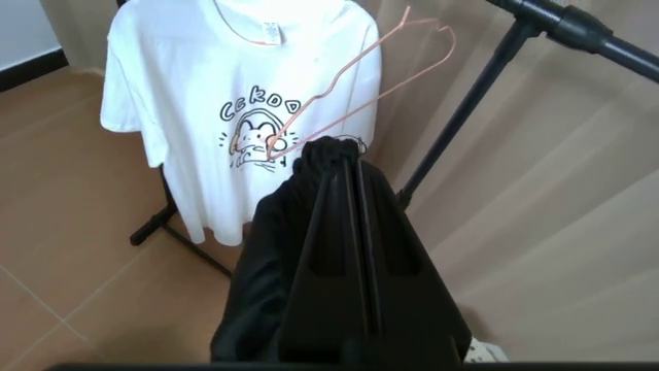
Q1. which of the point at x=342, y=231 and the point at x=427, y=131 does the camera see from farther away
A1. The point at x=427, y=131

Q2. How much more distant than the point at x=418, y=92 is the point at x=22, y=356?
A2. Roughly 223 mm

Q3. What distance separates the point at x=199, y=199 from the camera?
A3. Roughly 868 mm

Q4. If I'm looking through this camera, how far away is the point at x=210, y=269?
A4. Roughly 1303 mm

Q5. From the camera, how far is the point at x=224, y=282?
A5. Roughly 1281 mm

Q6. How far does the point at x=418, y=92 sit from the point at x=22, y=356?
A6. Roughly 1385 mm

